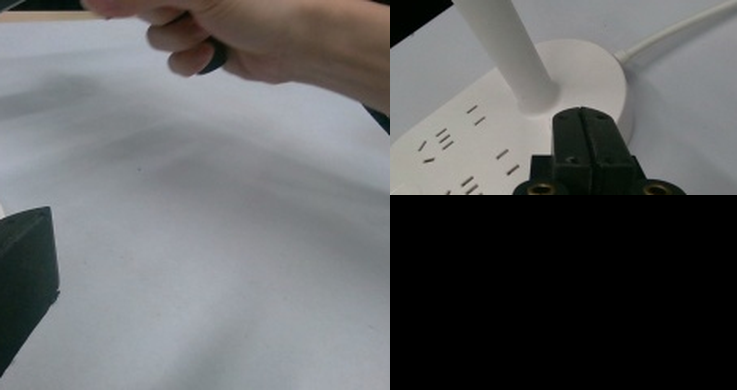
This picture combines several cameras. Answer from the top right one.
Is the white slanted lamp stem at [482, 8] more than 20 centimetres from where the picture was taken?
No.
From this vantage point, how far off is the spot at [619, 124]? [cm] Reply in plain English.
Looks like 18.5 centimetres.
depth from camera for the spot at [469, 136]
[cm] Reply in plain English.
About 20.5 centimetres from the camera.
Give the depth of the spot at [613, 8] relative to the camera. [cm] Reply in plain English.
It's about 28.5 centimetres away.
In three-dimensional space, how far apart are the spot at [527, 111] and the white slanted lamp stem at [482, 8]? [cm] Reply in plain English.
roughly 7.3 centimetres
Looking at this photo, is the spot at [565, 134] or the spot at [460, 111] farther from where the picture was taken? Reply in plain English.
It's the spot at [460, 111].
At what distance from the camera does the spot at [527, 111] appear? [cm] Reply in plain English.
The camera is 19.7 centimetres from the spot at [527, 111].
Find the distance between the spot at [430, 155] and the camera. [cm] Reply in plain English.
Its depth is about 20.4 centimetres.
